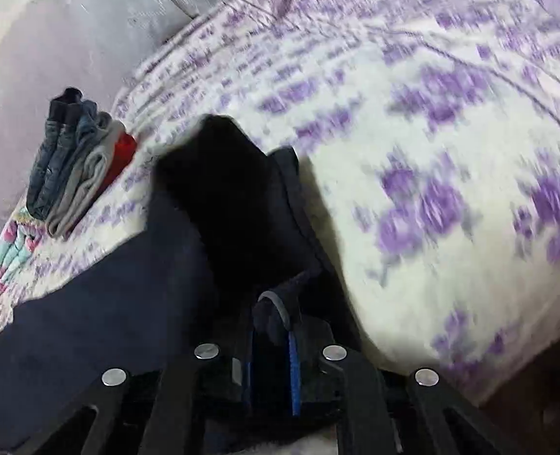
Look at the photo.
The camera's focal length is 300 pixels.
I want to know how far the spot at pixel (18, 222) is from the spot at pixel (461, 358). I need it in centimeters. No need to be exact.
88 centimeters

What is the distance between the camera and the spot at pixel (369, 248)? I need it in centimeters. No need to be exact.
12 centimeters

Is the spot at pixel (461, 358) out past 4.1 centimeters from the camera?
Yes

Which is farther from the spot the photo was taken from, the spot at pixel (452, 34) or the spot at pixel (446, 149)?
The spot at pixel (452, 34)

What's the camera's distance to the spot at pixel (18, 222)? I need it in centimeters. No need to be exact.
56 centimeters

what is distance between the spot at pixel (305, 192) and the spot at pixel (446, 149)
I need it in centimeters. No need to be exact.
8 centimeters

